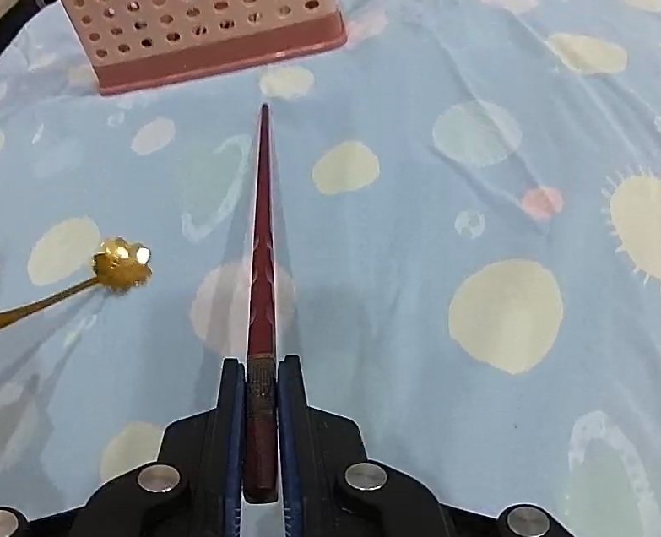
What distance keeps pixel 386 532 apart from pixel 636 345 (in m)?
0.15

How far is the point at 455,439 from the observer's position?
6.57 inches

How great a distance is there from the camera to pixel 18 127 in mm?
345

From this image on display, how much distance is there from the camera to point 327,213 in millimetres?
236

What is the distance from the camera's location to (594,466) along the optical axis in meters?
0.15

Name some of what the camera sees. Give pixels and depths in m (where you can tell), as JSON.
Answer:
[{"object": "light blue cloth", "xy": [556, 185], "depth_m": 0.221}, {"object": "dark red chopstick", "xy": [262, 228]}]

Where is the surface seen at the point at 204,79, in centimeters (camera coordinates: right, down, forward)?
(-8.1, -12.4, 32.1)

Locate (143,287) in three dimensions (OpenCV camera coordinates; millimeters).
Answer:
(-86, 9, 230)

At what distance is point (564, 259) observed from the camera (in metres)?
0.20

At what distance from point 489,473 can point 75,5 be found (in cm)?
35.5

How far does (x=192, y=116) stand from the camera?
11.85 inches

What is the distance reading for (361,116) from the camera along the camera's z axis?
0.890ft

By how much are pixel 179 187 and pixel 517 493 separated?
0.22 metres

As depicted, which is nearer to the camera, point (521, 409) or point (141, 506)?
point (141, 506)

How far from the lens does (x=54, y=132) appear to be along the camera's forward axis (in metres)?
0.33

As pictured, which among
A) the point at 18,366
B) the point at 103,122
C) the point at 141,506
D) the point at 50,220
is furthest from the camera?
the point at 103,122

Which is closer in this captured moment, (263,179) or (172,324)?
(172,324)

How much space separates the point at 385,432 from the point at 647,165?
17.8cm
